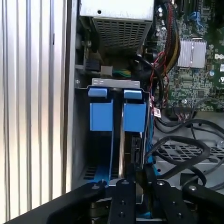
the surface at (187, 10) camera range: 28.9 centimetres.
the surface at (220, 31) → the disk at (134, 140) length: 25.0 centimetres.
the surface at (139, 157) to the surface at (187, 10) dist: 25.2 centimetres.
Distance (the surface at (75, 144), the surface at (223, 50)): 28.0 centimetres.
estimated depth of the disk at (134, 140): 17.8 centimetres.
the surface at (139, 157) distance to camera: 18.0 centimetres.
